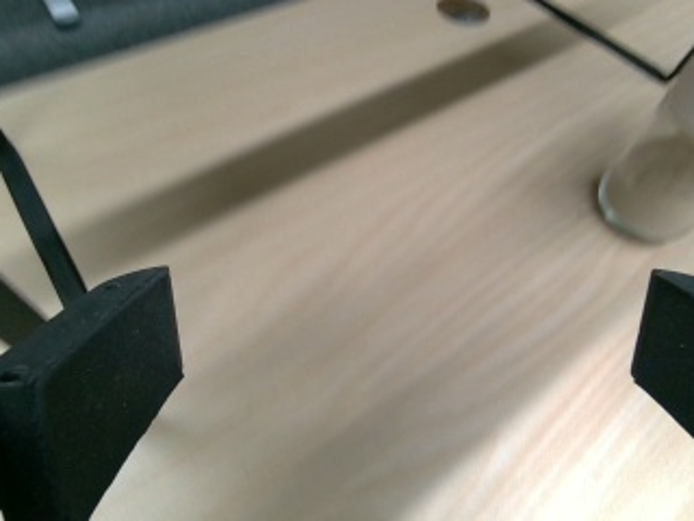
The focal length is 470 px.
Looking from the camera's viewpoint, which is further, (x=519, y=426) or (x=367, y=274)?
(x=367, y=274)

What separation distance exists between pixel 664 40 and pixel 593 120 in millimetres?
206

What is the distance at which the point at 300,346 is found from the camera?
11.56 inches

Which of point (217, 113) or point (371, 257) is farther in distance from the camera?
point (217, 113)

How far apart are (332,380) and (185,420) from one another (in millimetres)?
85

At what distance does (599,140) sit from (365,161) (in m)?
0.23

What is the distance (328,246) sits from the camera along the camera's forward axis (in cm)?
33.8

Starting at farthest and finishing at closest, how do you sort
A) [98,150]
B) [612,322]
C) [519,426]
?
[98,150] > [612,322] > [519,426]

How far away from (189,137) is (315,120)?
4.18 inches

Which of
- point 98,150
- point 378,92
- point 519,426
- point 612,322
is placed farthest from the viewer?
point 378,92

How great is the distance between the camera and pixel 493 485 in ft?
0.84

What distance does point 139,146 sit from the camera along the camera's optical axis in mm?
377

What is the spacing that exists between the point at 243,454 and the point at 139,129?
0.27 metres

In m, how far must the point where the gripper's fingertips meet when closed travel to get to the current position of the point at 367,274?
0.21

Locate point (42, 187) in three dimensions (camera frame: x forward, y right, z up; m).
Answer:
(0.347, -0.221, 0.053)

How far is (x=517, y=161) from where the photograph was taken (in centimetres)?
40.6

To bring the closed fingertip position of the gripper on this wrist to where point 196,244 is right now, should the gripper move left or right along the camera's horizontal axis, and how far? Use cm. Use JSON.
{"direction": "left", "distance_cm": 11.8}

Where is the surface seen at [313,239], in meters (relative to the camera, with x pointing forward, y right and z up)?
(0.340, -0.024, 0.015)

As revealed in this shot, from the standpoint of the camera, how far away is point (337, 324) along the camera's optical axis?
304 millimetres

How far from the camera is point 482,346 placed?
0.30m

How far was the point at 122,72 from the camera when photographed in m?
0.43

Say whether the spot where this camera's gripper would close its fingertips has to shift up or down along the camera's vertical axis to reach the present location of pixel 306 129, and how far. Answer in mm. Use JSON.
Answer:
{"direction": "up", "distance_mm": 120}

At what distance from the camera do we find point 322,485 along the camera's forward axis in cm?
25.1

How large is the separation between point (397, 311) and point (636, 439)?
0.536ft

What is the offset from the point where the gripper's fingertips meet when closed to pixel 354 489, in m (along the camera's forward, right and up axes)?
(0.138, -0.009, -0.115)

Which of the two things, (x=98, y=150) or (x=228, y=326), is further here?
(x=98, y=150)

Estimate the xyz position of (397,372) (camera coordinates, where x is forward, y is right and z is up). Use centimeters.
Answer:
(28.9, 3.2, -6.9)
